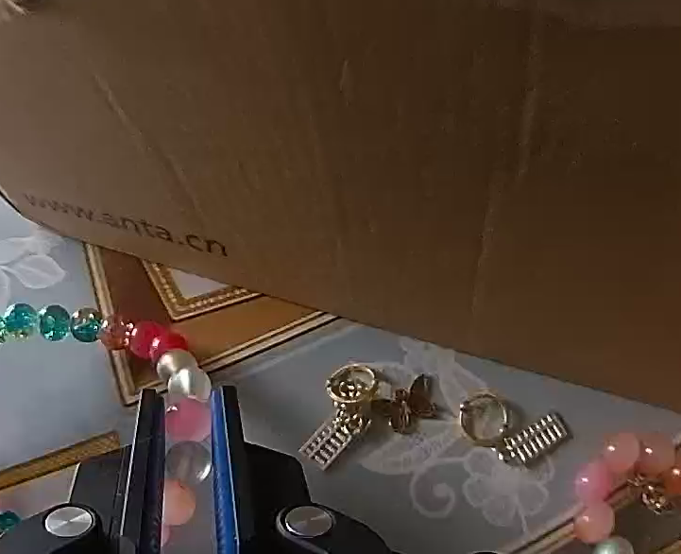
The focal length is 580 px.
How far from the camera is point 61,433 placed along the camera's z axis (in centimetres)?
15.2

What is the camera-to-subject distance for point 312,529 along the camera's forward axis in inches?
3.19

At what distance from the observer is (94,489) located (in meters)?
0.089

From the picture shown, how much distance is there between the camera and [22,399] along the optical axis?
0.156 m

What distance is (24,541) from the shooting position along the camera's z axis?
69mm
